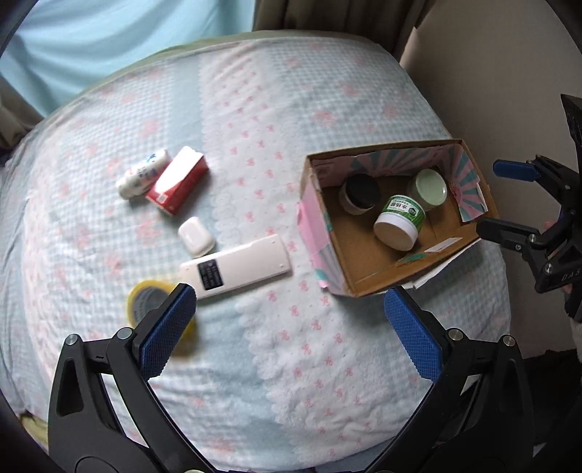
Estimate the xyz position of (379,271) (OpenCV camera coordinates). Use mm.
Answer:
(137, 76, 325)

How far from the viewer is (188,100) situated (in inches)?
15.47

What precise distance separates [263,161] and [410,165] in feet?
0.835

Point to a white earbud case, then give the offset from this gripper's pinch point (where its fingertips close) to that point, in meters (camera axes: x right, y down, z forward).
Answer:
(195,237), offset (-0.138, -0.014, 0.175)

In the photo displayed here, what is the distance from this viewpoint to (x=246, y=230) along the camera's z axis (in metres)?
0.333

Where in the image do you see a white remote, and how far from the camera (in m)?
(236,267), 0.304 m

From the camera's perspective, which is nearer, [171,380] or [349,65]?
[171,380]

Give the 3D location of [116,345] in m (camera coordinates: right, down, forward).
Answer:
(-0.064, 0.045, 0.054)

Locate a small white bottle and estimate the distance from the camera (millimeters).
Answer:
[143, 173], 298 millimeters

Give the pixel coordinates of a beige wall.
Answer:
(491, 72)

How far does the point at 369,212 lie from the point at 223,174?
24.9 cm

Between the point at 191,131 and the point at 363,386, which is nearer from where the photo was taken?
the point at 363,386

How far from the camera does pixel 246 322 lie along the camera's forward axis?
0.292 meters

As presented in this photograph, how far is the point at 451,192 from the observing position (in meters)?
0.371

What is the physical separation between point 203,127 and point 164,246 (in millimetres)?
230

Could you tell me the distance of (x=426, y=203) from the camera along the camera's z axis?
33.0 cm

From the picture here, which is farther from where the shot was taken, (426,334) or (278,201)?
(278,201)

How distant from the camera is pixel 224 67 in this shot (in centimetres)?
42.9

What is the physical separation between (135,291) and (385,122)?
55.2 cm

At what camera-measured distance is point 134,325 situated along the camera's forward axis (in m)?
0.235

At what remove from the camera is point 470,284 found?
32.7cm

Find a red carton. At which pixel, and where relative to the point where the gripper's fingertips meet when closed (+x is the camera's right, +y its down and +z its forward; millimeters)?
[178,185], offset (-168, -90, 172)

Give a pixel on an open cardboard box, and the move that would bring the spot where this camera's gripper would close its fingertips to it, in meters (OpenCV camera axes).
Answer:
(367, 287), offset (0.086, 0.039, 0.106)
